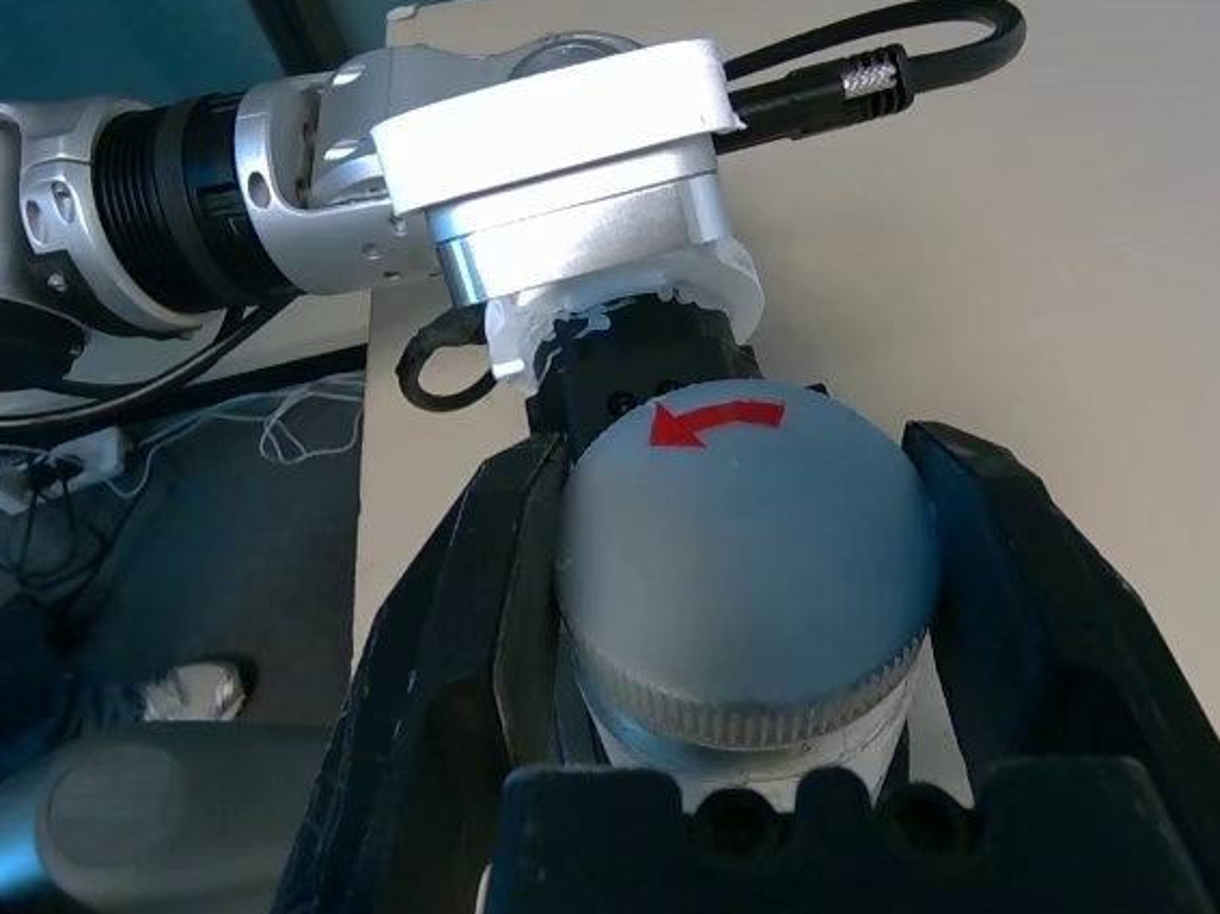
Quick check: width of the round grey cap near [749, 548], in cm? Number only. 4.6
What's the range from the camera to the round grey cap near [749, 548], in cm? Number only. 10.2
